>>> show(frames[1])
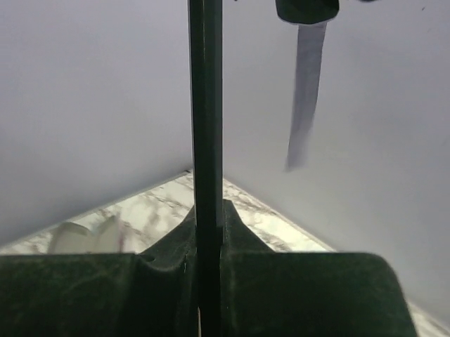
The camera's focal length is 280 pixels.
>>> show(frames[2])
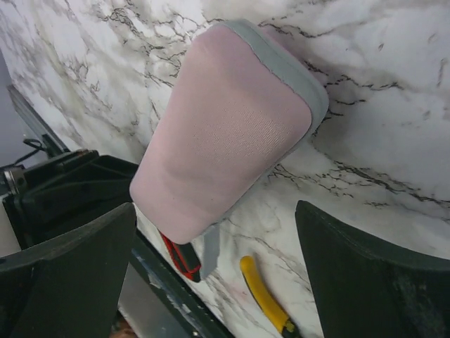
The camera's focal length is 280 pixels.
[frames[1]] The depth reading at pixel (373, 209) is 54.5cm.
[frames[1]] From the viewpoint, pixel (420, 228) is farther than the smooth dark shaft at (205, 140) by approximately 41.2cm.
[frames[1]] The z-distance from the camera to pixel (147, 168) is 87.2cm.
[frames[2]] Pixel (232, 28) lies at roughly 12.1cm from the camera.
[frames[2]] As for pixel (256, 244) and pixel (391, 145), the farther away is pixel (256, 244).
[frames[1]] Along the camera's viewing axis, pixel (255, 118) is 71.1cm out.
